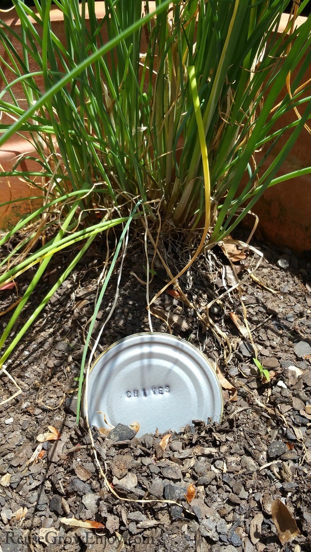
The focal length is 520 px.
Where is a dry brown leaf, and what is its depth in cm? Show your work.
Pixel: (283, 522)
Opposite edges: (276, 498), (290, 539)
Apparent span = √((290 - 276)² + (539 - 498)²) = 43 px
Actual span ≈ 2.1 cm
Depth = focal length × actual span / apparent span = 520 × 2.1 / 43 = 25.4 cm
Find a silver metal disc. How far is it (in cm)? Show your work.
Pixel: (152, 384)
Opposite edges: (88, 384), (219, 384)
Apparent span = 219 - 88 = 131 px
Actual span ≈ 7.5 cm
Depth = focal length × actual span / apparent span = 520 × 7.5 / 131 = 29.8 cm
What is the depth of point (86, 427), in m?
0.279
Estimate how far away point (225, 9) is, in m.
0.234
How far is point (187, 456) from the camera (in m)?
0.274
